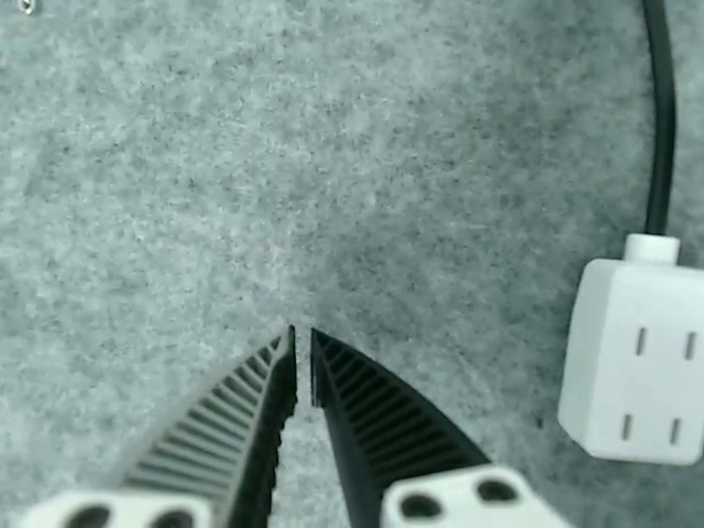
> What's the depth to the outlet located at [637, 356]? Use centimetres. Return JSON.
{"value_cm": 11.9}
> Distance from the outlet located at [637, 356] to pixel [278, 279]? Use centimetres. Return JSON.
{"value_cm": 9.3}
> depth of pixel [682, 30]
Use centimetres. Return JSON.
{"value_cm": 13.5}
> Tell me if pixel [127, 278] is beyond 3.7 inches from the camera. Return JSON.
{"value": true}
